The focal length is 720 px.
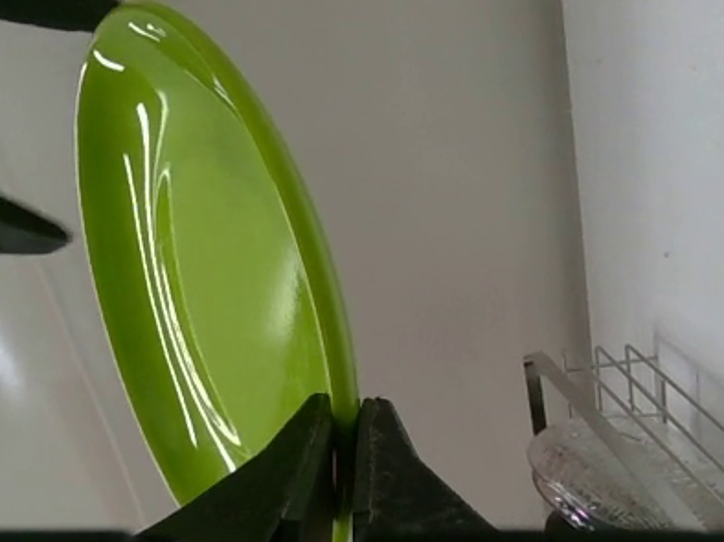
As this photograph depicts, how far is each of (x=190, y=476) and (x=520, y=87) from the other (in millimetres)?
574

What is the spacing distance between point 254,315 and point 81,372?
0.611 metres

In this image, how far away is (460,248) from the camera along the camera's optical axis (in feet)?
2.447

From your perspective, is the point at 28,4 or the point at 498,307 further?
the point at 498,307

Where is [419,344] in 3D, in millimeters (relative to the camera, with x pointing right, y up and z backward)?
(63, -80, -774)

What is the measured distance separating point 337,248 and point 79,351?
0.914 feet

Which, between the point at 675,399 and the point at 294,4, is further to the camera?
the point at 294,4

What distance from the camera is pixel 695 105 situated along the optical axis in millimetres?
480

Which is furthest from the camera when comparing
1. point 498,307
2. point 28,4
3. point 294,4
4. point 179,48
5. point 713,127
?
point 498,307

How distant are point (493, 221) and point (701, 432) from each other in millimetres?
288

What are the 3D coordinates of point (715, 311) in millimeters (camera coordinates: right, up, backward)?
(253, -29, -508)

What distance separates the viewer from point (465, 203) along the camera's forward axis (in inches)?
28.80

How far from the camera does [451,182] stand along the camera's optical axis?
0.723 m

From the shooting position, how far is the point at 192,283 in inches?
8.37

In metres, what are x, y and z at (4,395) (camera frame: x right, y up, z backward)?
(-0.364, -0.128, -0.729)

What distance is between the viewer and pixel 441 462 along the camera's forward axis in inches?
32.50

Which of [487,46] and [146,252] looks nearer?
[146,252]

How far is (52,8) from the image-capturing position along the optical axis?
21.0cm

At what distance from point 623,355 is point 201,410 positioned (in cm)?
56.0

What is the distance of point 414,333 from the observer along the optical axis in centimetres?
76.8

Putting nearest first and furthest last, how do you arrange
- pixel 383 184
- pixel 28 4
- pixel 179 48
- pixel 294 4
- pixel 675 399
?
pixel 179 48 < pixel 28 4 < pixel 675 399 < pixel 294 4 < pixel 383 184

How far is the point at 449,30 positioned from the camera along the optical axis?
0.677 m

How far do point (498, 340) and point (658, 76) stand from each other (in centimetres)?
34.8
